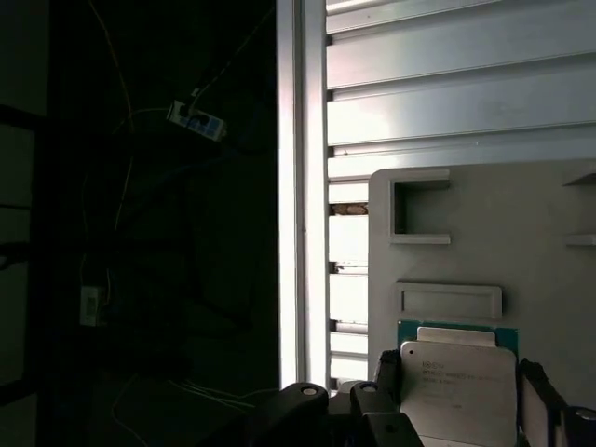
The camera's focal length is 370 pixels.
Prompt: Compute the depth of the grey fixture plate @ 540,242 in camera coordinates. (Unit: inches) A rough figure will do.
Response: 7 in.

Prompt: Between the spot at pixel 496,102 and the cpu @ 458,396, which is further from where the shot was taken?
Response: The spot at pixel 496,102.

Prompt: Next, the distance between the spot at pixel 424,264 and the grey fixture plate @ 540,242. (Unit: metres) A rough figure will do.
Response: 0.06 m.

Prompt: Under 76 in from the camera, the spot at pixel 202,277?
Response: Yes.

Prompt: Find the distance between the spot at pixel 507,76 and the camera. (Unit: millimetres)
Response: 198 mm.

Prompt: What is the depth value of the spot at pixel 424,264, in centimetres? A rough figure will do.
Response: 21 cm.

